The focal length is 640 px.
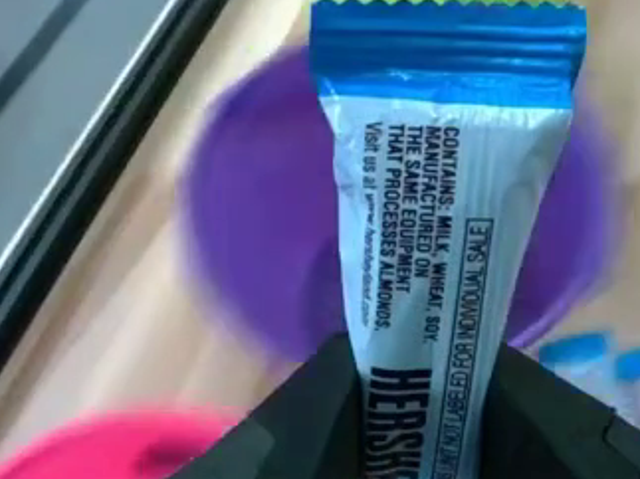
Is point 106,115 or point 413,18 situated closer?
point 413,18

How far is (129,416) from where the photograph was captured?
0.193 metres

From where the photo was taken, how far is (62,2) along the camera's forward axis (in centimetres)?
178.9

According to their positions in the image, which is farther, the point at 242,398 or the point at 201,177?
the point at 242,398

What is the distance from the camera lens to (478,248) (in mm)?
77

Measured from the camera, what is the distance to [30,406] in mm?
326

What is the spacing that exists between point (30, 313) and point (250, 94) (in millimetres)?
188

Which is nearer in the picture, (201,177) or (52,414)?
(201,177)

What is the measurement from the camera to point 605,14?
38.1 centimetres

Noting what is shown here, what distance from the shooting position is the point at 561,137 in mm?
72

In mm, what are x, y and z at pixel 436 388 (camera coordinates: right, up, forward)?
(16, -20, 84)

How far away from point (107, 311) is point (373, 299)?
11.39 inches

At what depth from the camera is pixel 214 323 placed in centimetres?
33.0

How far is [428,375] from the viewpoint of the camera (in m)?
0.084

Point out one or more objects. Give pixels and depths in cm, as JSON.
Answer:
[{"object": "blue-and-white candy bar", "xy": [432, 232], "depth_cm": 7.7}]

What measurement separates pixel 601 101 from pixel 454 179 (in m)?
0.321

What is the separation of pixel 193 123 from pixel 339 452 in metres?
0.342

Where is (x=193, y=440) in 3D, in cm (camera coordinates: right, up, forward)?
(-4.0, -6.4, 20.4)
